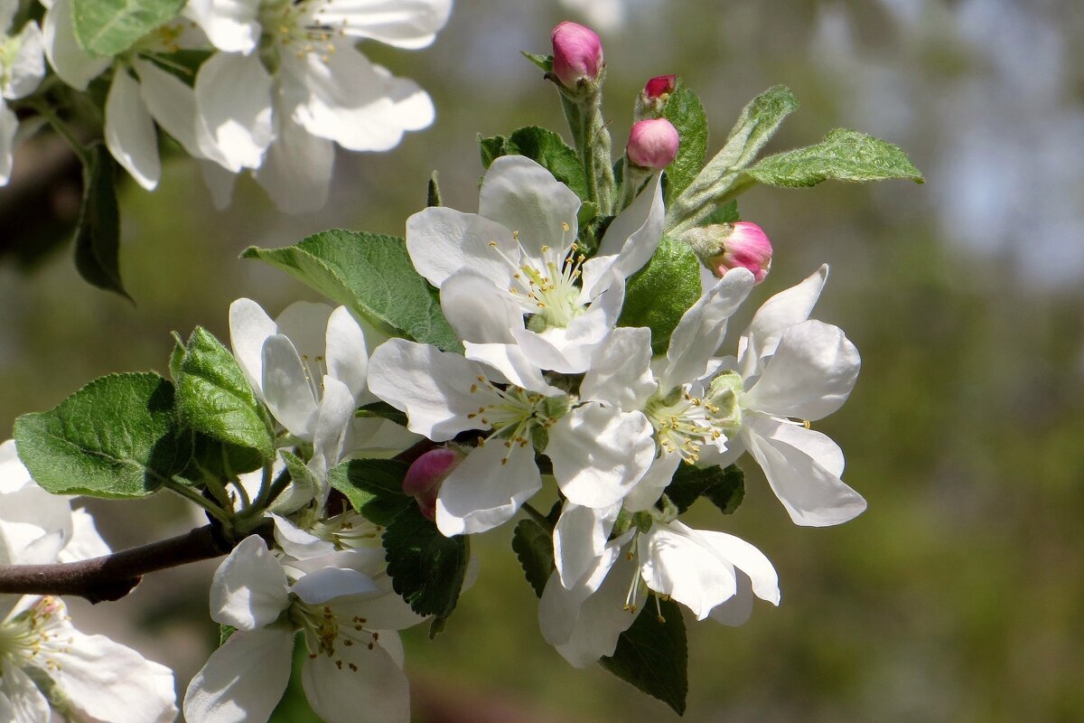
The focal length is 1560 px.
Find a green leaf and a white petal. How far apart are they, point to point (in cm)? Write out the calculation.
Green leaf: pixel (368, 282), depth: about 24.7 cm
White petal: pixel (428, 387), depth: about 22.6 cm
Gap across the image: about 2.0 cm
Depth gap = 24.7 - 22.6 = 2.1 cm
Total distance = sqrt(gap across the image^2 + depth gap^2) = sqrt(2.0^2 + 2.1^2) = 2.9 cm
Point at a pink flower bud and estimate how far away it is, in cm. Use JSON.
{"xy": [430, 477], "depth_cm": 22.5}
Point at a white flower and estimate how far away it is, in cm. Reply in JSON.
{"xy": [509, 433], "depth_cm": 23.7}
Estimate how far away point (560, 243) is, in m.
0.244
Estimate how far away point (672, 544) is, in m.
0.231
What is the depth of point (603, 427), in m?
0.221
